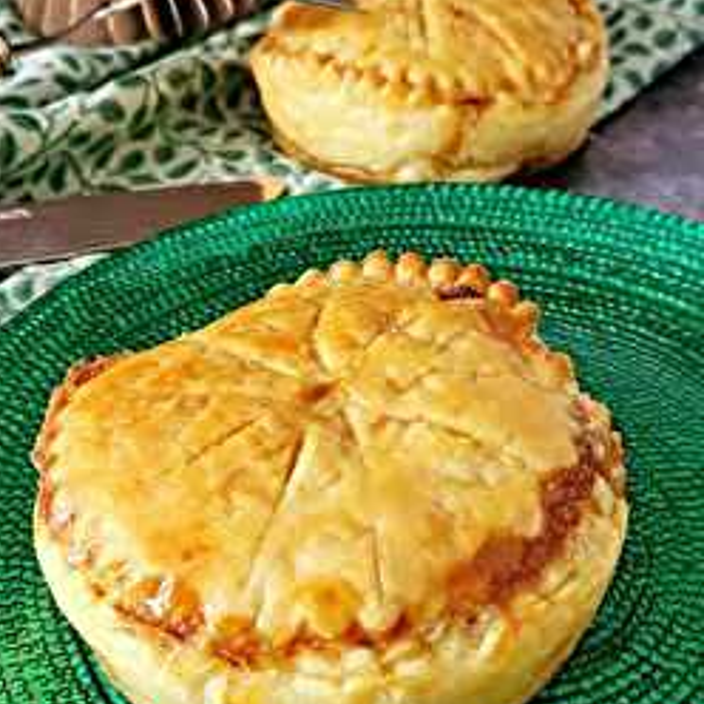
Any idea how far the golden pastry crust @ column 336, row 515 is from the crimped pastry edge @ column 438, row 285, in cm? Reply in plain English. ~8.7 cm
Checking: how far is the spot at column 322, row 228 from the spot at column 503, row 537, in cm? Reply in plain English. Somewhere around 15.2 cm.
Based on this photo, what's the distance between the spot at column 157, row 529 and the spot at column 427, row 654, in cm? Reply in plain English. It's about 5.7 cm.
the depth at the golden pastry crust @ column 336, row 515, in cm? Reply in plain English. Close to 51.3 cm.
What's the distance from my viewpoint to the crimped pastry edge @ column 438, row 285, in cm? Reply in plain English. Estimated at 58.6 cm.
